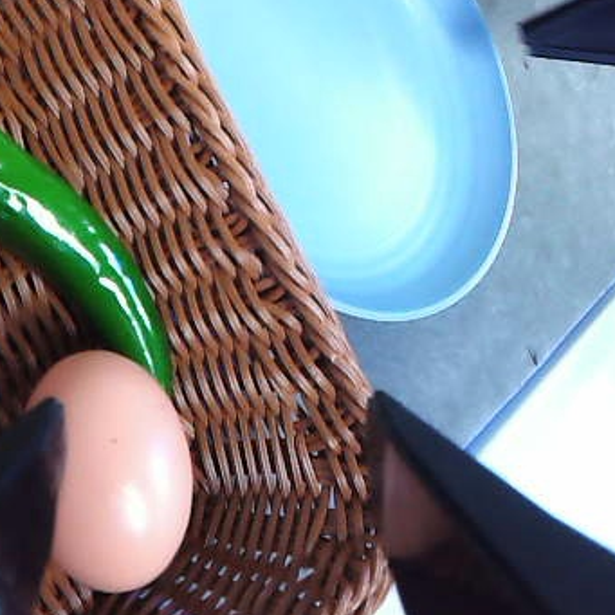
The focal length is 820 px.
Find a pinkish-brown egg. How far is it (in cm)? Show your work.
Pixel: (125, 482)
Edges: (95, 350), (134, 588)
Size in the image = √((134 − 95)² + (588 − 350)²) = 241 px
Physical size ≈ 6.1 cm
Depth = focal length × physical size ÷ size in the image = 820 × 6.1 ÷ 241 = 20.8 cm
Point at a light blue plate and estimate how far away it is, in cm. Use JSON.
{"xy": [338, 22], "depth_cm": 37.0}
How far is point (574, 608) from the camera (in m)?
0.072
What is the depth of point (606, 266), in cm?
45.3
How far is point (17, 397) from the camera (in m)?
0.233
